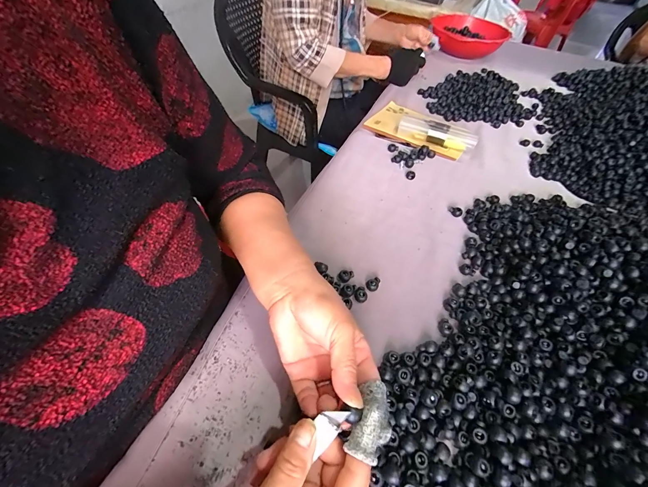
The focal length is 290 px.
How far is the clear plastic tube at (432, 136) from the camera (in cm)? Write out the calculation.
Edges: (398, 123), (474, 146)
Physical span ≈ 16.0 cm
Apparent span = √((474 - 398)² + (146 - 123)²) = 79 px
Depth = focal length × physical span / apparent span = 290 × 16.0 / 79 = 58.7 cm
